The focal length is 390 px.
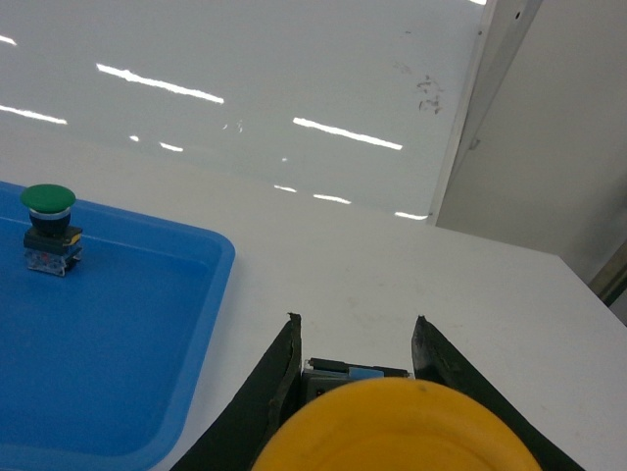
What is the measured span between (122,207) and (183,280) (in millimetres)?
150

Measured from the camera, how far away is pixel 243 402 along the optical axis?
0.070 m

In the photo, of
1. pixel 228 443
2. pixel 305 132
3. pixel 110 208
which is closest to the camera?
pixel 228 443

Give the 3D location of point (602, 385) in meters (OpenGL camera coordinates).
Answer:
(0.334, -0.165, -0.469)

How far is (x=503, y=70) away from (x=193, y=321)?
0.593 m

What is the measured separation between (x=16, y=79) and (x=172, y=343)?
19.96 inches

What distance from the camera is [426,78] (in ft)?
2.163

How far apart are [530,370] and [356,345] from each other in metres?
0.216

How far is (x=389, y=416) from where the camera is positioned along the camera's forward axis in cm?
6.4

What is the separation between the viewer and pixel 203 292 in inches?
15.53

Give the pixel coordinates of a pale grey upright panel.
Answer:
[558, 129]

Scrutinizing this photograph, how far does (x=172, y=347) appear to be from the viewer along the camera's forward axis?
0.332m

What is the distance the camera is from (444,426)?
0.225 feet

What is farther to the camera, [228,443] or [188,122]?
[188,122]

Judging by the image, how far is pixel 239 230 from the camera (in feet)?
1.668

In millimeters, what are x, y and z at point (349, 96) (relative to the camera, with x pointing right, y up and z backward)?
(44, 243, -641)

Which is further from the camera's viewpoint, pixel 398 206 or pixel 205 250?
pixel 398 206

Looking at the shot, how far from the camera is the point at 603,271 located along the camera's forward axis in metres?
1.034
